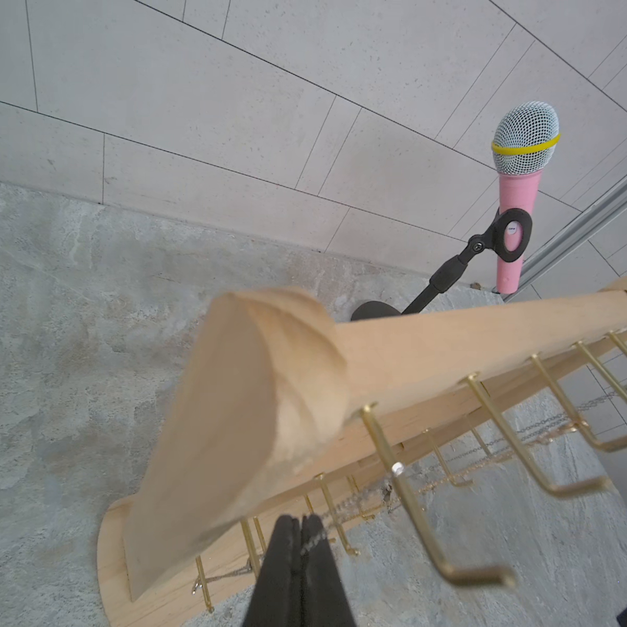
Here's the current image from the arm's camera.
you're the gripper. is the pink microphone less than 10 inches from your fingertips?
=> No
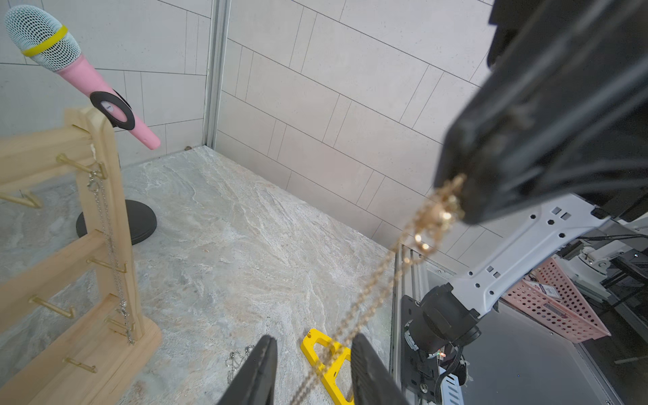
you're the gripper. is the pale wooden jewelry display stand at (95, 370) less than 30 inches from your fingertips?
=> Yes
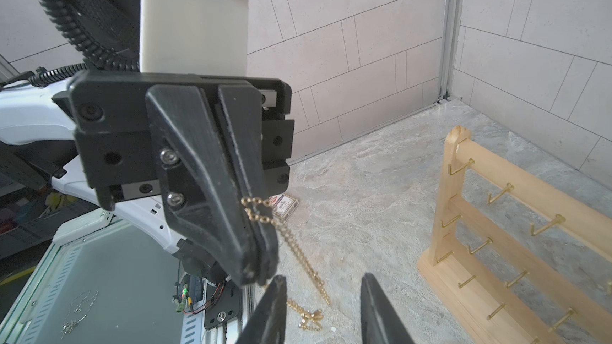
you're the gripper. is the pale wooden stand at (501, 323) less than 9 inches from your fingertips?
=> No
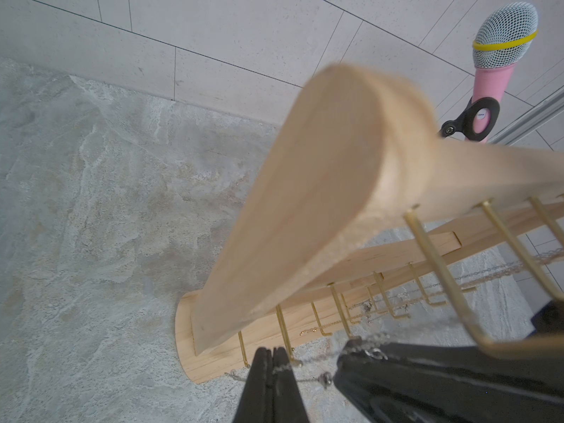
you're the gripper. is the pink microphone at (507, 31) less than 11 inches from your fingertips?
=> No
